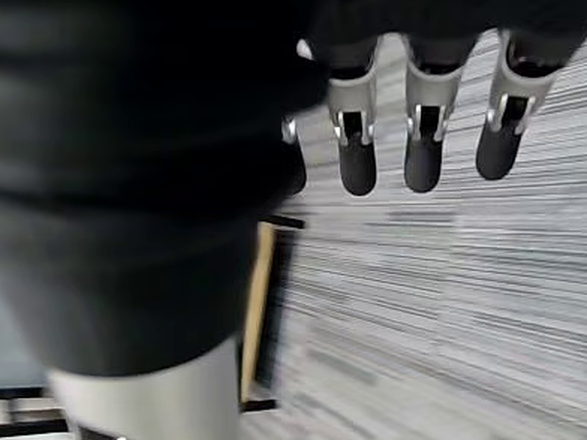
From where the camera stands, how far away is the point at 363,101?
0.14 meters

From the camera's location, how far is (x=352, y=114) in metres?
0.15

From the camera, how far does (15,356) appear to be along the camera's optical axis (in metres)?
1.16

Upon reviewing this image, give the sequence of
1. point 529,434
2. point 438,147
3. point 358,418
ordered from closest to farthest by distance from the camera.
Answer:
point 438,147
point 529,434
point 358,418

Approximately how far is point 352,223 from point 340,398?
0.41m

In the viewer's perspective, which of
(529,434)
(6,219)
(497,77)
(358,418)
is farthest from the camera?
(358,418)

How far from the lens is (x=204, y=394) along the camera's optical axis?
7.1 cm

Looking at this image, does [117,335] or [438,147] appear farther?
[438,147]

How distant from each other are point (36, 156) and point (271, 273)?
135.4 cm

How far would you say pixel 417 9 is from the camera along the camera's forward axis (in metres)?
0.07

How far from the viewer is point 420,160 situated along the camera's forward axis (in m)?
0.17

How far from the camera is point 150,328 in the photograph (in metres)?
0.06

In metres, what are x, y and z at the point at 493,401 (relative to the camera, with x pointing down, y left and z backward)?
(0.292, -0.322, -0.705)

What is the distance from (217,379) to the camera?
0.237 ft

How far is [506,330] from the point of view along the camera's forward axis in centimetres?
71.5

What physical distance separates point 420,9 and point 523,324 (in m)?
0.73

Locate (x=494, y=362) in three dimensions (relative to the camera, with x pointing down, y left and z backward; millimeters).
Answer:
(231, -328, -718)

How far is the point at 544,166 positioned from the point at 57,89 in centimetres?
79.5

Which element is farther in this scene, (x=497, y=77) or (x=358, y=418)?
(x=358, y=418)

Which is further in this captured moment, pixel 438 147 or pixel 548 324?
pixel 548 324

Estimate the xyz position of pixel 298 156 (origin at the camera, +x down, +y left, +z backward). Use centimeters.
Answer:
(-1.0, -0.1, -7.8)

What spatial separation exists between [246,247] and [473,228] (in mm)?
809

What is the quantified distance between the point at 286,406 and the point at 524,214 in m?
0.78
